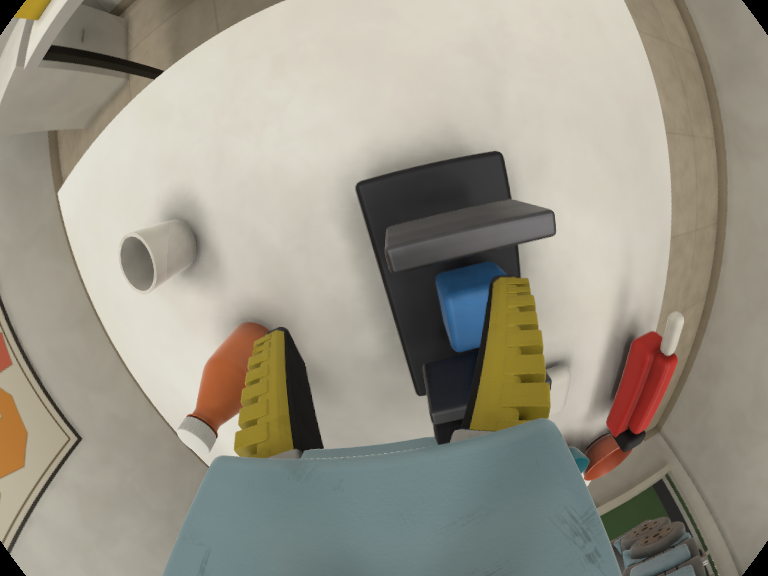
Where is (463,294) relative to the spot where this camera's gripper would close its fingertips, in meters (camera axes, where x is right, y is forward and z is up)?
(0.049, 0.038, 0.016)

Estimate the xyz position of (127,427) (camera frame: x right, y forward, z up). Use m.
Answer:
(-1.782, 1.152, -0.969)

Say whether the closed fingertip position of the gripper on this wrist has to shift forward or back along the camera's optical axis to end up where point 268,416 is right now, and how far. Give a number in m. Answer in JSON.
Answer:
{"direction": "back", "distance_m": 0.062}

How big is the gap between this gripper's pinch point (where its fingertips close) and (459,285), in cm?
7.1

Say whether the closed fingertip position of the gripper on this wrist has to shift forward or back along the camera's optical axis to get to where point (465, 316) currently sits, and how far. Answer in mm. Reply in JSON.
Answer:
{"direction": "forward", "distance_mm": 42}

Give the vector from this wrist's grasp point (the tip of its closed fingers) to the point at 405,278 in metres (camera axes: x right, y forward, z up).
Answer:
(0.014, 0.084, 0.028)

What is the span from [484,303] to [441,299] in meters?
0.03

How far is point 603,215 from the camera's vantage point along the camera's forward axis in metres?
0.24

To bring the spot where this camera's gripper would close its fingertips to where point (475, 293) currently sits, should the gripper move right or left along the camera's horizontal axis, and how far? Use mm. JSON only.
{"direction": "right", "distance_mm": 57}

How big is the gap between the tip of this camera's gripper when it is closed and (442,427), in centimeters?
11.6

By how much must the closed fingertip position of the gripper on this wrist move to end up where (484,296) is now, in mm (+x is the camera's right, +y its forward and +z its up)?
(63, 36, 15)

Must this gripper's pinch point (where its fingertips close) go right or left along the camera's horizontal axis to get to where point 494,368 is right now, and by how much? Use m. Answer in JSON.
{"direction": "right", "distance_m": 0.028}

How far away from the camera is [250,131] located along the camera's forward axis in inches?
8.73

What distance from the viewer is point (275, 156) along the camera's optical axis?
23.3cm

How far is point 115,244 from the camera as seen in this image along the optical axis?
0.27 m

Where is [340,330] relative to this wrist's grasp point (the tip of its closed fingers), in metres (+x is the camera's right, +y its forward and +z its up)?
(-0.052, 0.166, -0.027)

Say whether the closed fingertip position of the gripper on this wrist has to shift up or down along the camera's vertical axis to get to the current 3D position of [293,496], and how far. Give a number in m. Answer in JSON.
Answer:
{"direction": "down", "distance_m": 0.019}

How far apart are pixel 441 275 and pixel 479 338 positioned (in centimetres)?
5.6

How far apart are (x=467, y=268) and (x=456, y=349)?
6.3 cm

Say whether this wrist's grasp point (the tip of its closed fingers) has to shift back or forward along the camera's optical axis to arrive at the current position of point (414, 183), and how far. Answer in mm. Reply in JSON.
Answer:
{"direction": "forward", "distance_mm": 55}
